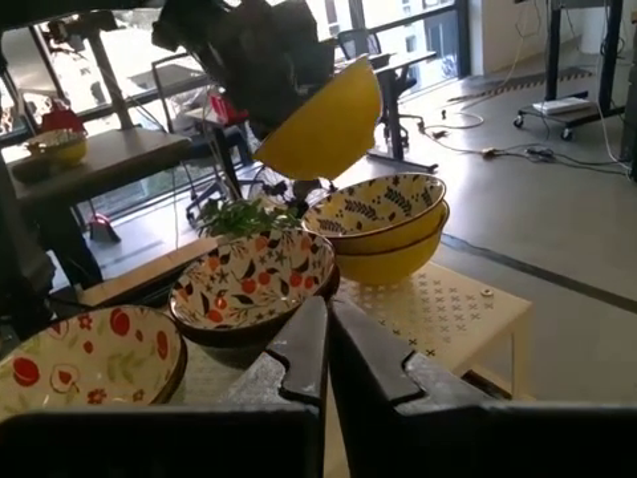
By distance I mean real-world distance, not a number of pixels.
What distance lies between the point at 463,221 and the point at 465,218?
2.5 centimetres

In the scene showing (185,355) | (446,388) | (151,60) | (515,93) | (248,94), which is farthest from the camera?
(515,93)

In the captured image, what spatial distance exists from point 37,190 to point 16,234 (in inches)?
20.61

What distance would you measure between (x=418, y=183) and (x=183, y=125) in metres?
2.94

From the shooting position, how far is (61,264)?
3.361 ft

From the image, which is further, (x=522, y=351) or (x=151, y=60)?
(x=151, y=60)

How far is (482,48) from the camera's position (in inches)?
202.82

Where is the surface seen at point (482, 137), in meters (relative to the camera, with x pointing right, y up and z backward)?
(1.432, 0.892, -3.880)

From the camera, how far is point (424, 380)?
66 millimetres

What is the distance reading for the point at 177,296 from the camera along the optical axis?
0.30 m

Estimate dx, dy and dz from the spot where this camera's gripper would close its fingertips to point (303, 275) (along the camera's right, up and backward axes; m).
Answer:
(-0.015, -0.009, -0.217)

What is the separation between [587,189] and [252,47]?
9.643ft

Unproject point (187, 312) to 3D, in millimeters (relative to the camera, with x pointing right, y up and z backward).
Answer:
(-92, -52, -298)

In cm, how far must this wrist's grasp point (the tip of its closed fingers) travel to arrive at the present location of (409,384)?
4.6

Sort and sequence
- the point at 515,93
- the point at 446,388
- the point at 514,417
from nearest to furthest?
the point at 514,417
the point at 446,388
the point at 515,93

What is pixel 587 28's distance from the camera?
4342 mm

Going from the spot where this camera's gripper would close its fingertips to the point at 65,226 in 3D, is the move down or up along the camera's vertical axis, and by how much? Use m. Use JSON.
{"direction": "up", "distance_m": 0.049}

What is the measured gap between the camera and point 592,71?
4529 millimetres

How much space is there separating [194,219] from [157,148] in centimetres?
215.5

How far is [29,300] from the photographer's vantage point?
57.7 cm

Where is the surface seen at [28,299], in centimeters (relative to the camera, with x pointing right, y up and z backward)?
(-40.8, -8.5, -57.5)

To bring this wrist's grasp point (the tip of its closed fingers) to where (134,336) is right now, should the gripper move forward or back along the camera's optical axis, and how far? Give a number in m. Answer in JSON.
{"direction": "forward", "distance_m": 0.171}

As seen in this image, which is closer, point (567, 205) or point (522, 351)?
point (522, 351)

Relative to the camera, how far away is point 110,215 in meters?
3.41

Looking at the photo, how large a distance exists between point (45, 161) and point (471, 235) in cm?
216.4

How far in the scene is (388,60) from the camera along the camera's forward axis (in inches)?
130.32

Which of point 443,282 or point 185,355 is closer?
point 185,355
